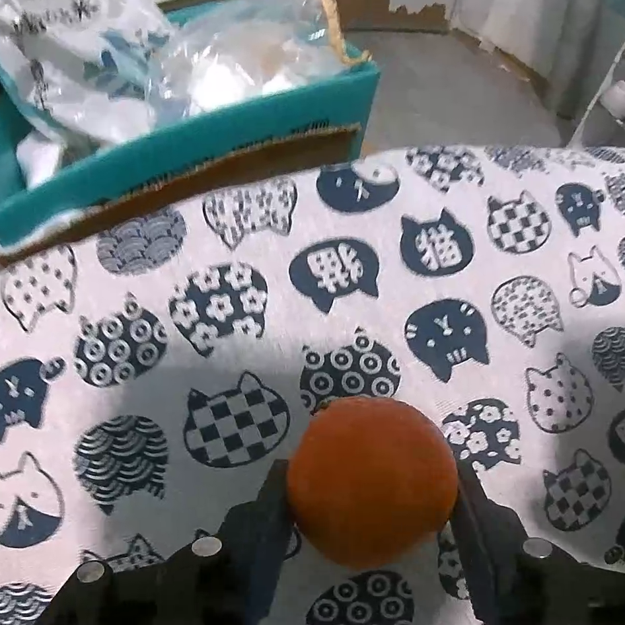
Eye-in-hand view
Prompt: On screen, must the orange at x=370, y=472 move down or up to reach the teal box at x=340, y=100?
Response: up

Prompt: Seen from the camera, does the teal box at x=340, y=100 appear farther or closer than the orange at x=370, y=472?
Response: farther

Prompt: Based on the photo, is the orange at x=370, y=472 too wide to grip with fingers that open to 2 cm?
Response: yes

